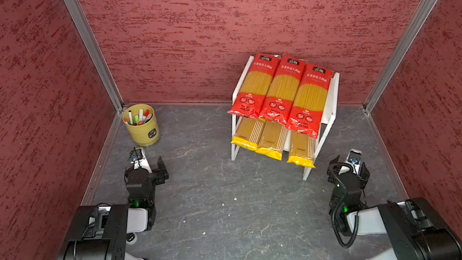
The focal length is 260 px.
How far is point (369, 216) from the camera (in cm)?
61.1
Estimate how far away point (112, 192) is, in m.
0.95
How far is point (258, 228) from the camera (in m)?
0.87
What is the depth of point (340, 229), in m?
0.71
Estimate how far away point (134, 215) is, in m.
0.65
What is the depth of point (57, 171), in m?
0.84
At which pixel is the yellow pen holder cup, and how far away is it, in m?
(141, 124), 0.953 m
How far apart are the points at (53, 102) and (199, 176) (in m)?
0.54
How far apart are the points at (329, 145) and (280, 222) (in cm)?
40.2
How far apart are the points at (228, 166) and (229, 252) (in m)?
0.32
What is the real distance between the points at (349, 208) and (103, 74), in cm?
105.6
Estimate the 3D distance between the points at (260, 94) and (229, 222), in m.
0.44
